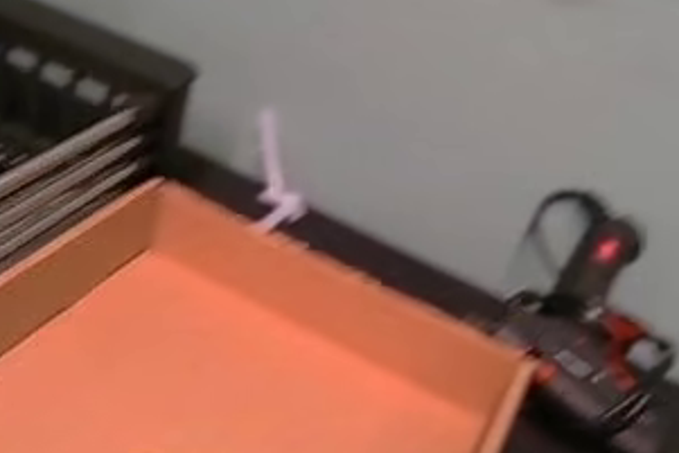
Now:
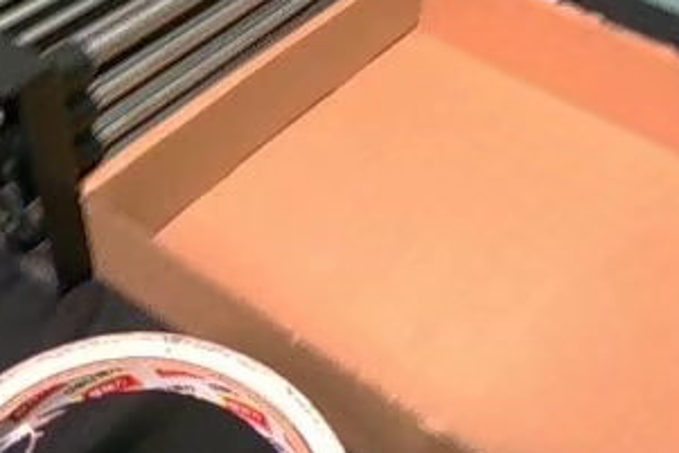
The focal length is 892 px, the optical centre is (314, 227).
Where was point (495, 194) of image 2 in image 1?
[211, 401]
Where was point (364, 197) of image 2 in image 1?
[91, 405]
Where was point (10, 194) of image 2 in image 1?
out of view
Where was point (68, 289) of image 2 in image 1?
out of view
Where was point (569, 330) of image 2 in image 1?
out of view
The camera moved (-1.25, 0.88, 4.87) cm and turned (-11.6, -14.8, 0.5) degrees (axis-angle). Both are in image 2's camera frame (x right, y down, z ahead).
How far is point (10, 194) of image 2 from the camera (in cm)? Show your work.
Match in image 1: out of view, so can't triangulate
Depth by eye: about 28.8 cm
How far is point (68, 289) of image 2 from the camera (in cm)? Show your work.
Match in image 1: out of view, so can't triangulate
Depth by eye: about 28.8 cm
